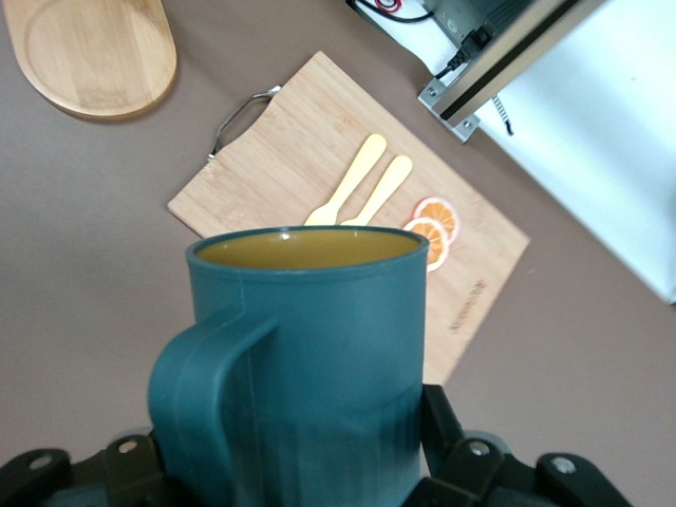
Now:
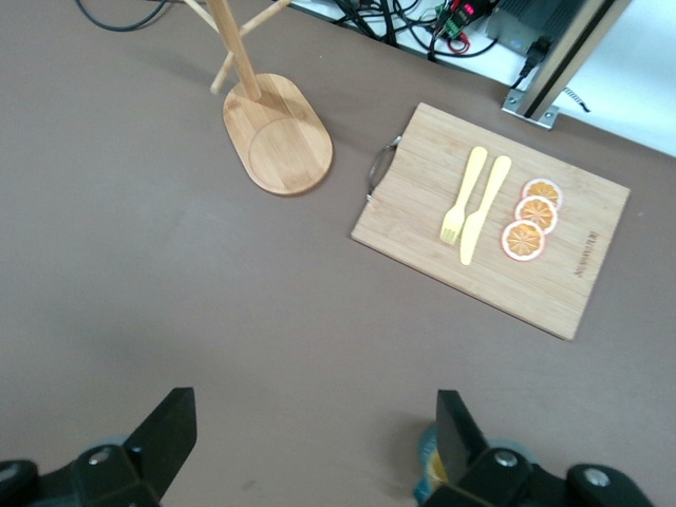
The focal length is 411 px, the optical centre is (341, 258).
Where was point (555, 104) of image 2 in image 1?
[477, 113]
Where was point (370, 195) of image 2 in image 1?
[213, 156]
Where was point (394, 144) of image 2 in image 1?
[269, 94]
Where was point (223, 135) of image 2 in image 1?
out of view
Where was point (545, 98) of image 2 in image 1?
[468, 103]
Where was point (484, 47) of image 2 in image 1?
[416, 15]
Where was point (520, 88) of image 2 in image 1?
[444, 81]
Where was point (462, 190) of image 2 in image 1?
[342, 185]
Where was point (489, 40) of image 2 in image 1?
[424, 10]
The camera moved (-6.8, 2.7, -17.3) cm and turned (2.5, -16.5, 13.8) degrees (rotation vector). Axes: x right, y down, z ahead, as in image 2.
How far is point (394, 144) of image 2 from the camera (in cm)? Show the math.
Match in image 1: (269, 94)
Lens distortion: small
Corrected for the turn = (269, 94) rotated by (-2.5, 16.5, -13.8) degrees = (354, 125)
Disparity in x = 354 - 394 = -40 px
Pixels from centre = 354 - 341 = 13 px
Depth = (focal length * move right - pixels from centre * move ahead) / disparity = (411 * (-6.8) - 13 * (-17.3)) / (-40) = (-2794.8 - (-224.9)) / (-40) = -2569.9 / (-40) = 64.2 cm
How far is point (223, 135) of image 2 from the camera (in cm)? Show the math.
Match in image 1: out of view, so can't triangulate
Depth ~ 64.9 cm
